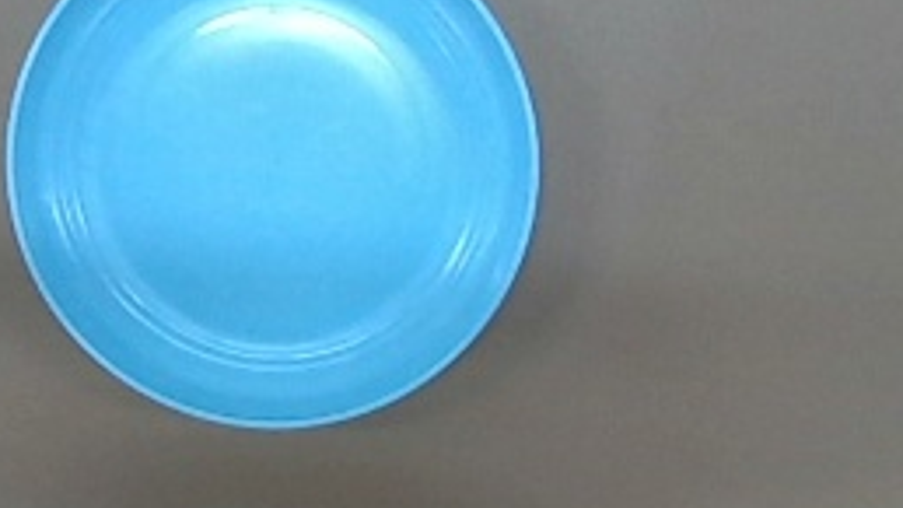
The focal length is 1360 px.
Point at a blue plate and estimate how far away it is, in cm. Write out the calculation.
Position in the image: (274, 166)
Edges: (8, 164), (540, 164)
Apparent span = 540 - 8 = 532 px
Physical span ~ 19.8 cm
Depth = focal length * physical span / apparent span = 1360 * 19.8 / 532 = 50.6 cm
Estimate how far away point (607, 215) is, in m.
0.527
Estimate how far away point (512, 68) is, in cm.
49.2
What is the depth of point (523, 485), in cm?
55.2
